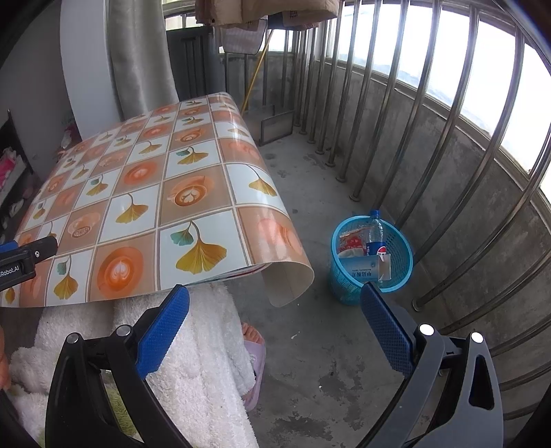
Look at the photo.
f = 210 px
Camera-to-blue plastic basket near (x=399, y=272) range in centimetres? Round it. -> 53 cm
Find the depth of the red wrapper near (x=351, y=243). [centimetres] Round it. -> 64 cm
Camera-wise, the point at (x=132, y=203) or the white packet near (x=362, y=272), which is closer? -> the point at (x=132, y=203)
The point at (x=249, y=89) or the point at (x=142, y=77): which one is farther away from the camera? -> the point at (x=249, y=89)
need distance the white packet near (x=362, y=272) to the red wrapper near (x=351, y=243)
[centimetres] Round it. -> 13 cm
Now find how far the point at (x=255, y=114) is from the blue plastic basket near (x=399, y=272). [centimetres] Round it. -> 132 cm
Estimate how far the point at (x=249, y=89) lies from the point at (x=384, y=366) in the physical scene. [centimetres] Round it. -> 159 cm
